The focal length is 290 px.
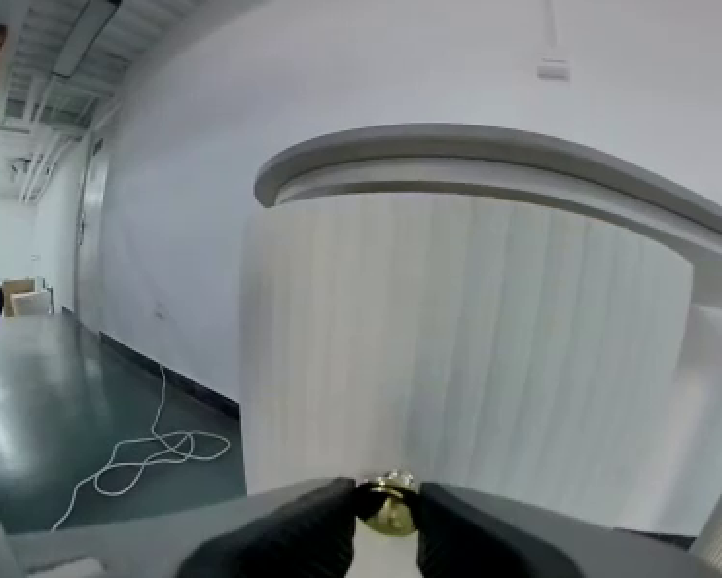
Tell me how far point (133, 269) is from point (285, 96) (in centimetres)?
142.6

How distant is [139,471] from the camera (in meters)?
0.781

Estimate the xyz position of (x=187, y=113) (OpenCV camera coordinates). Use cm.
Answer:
(-95.0, -98.5, 143.9)

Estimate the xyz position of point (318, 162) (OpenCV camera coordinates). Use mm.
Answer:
(-30, -89, 204)

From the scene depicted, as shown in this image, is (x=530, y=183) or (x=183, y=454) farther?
(x=183, y=454)

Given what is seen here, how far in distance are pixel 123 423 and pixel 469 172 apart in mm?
1577

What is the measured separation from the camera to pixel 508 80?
0.706 m

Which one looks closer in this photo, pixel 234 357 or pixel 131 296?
pixel 234 357

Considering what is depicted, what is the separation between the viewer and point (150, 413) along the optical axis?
115.4cm

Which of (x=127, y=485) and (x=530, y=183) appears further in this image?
(x=127, y=485)

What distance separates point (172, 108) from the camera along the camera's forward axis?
1542 millimetres

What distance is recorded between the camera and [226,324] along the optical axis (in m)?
1.206

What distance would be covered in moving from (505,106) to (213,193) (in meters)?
1.186

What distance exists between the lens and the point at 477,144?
14.9 centimetres

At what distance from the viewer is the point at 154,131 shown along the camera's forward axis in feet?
5.356

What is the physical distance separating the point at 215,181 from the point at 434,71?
0.998 m

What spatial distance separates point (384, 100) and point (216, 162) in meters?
0.815

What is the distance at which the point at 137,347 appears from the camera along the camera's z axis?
166.1 centimetres

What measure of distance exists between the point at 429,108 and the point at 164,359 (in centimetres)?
171.9

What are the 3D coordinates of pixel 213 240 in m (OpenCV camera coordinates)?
(-0.652, -0.227, 1.257)

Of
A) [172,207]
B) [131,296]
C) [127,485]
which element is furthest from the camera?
[131,296]

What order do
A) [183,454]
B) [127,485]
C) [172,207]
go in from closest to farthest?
[127,485] → [183,454] → [172,207]

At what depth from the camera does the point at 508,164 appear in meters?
0.152
